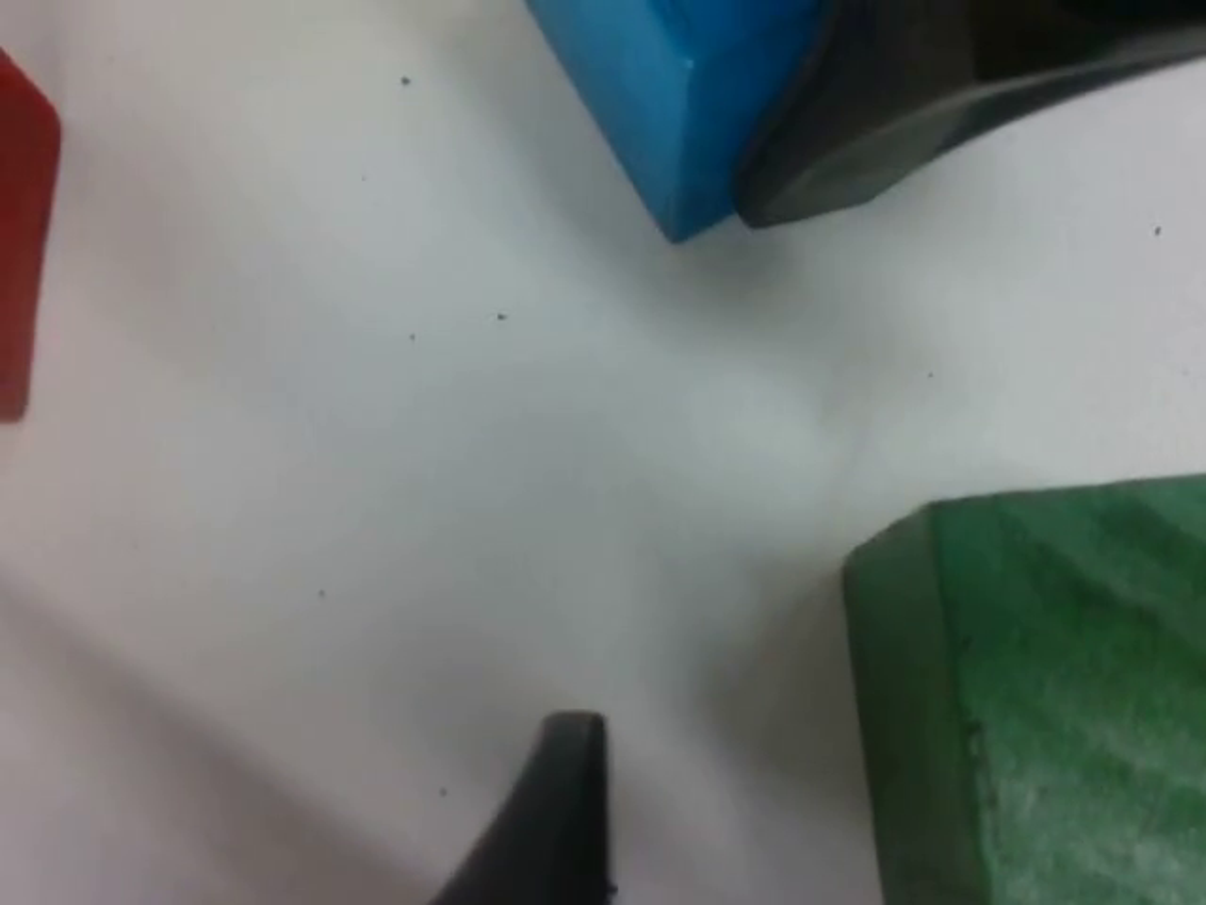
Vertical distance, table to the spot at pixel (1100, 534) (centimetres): 4.9
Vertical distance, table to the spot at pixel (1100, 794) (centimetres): 5.0
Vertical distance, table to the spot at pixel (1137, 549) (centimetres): 5.0
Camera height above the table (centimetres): 15.9
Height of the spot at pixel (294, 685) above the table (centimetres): 0.0
